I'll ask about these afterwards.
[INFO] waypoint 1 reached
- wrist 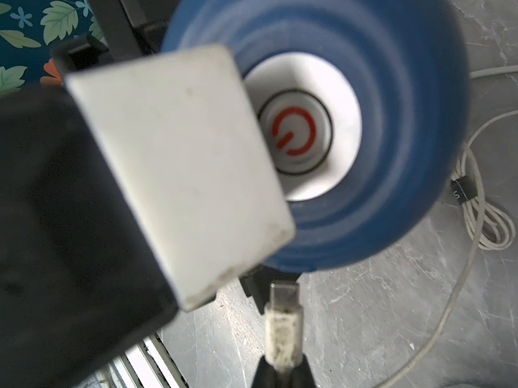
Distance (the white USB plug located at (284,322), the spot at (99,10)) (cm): 11.8
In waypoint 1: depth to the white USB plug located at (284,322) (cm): 8.1
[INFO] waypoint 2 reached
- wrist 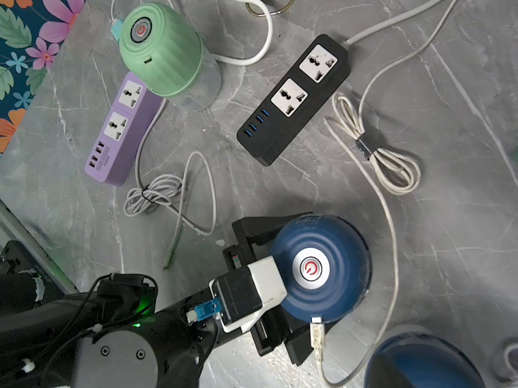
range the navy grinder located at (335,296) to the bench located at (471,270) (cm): 16.8
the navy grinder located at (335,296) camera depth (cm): 20.5
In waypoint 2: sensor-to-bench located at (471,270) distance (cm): 26.9
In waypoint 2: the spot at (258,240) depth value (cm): 28.4
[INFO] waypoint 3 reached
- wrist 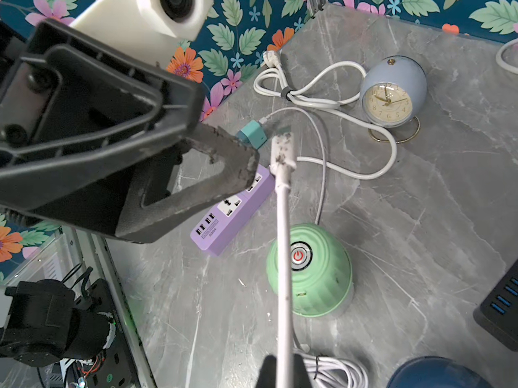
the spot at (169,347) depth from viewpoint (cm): 41.3
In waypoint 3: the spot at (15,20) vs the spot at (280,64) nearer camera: spot at (15,20)
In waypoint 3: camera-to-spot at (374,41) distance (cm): 56.6
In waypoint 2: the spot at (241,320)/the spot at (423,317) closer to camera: spot at (241,320)
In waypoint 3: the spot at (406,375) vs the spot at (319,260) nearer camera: spot at (406,375)
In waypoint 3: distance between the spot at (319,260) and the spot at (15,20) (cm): 58.4
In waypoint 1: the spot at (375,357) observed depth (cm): 29.2
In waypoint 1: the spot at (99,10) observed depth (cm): 10.7
